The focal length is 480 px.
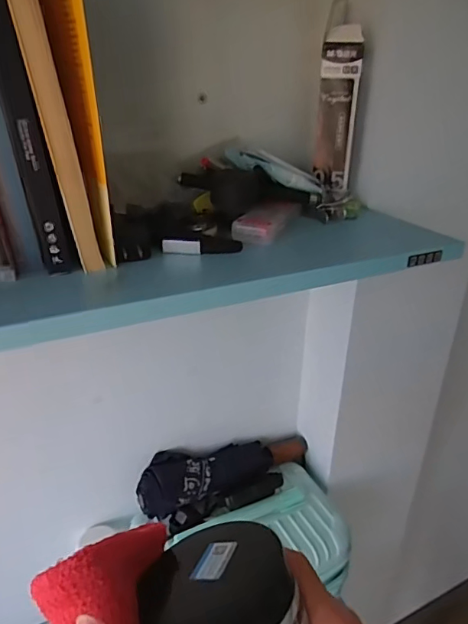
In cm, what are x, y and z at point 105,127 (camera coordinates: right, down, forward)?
(-14.1, -20.3, 52.7)

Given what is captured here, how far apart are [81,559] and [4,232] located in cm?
24.4

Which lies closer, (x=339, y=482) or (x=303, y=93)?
(x=303, y=93)

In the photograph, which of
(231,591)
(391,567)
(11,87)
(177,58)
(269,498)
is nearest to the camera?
(231,591)

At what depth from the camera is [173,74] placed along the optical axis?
0.521 m

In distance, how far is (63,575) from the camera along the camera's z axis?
245mm

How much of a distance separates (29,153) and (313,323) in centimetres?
52.8

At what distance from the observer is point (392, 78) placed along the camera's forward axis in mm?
618

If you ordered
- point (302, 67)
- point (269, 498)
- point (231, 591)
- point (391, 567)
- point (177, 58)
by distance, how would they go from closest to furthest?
point (231, 591), point (177, 58), point (302, 67), point (269, 498), point (391, 567)

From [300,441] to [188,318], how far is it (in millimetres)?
310

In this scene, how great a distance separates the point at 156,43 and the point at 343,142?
24.1 centimetres

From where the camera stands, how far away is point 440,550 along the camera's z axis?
1606 millimetres

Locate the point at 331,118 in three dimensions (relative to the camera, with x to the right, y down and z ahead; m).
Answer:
(0.116, -0.230, 0.572)

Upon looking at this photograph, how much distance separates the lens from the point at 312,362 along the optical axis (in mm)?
796

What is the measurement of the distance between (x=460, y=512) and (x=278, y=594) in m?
1.569

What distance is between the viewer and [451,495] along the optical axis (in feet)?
5.178

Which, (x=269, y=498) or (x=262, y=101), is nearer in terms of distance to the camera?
(x=262, y=101)

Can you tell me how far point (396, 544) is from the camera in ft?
3.511

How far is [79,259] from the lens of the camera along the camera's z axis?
0.388m

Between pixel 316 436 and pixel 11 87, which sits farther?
pixel 316 436

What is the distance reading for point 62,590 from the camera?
0.242 meters

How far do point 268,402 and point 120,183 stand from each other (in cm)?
46.9

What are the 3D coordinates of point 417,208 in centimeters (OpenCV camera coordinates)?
(26.4, -14.9, 68.8)
